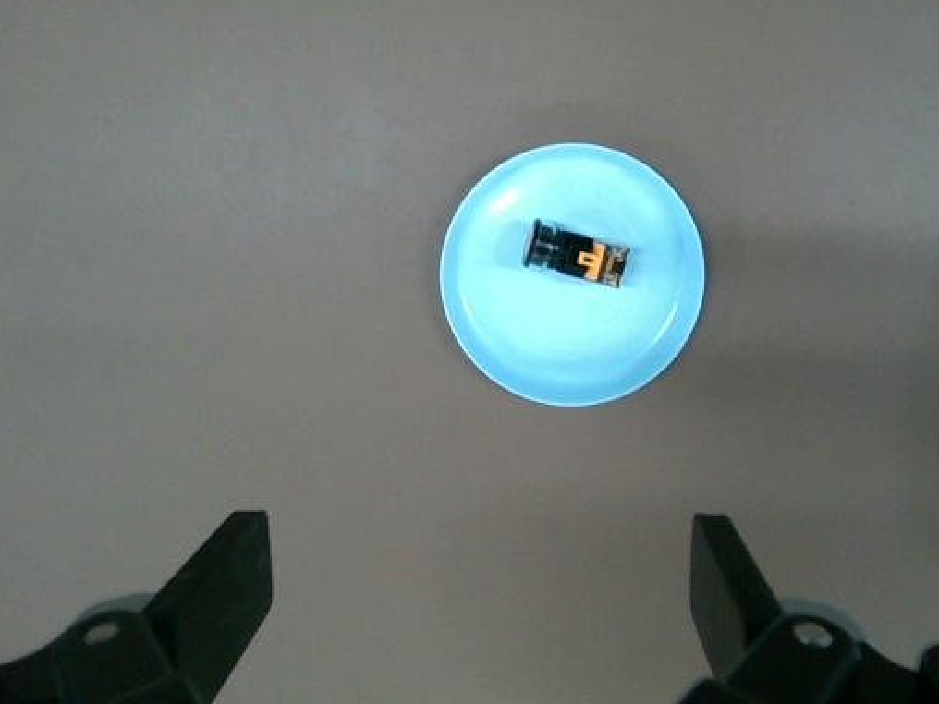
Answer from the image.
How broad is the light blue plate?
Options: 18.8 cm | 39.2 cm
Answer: 18.8 cm
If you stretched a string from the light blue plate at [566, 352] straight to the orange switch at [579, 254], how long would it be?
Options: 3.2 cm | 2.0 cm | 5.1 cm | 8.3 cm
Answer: 8.3 cm
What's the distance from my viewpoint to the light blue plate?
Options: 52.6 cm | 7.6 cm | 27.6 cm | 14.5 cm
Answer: 52.6 cm
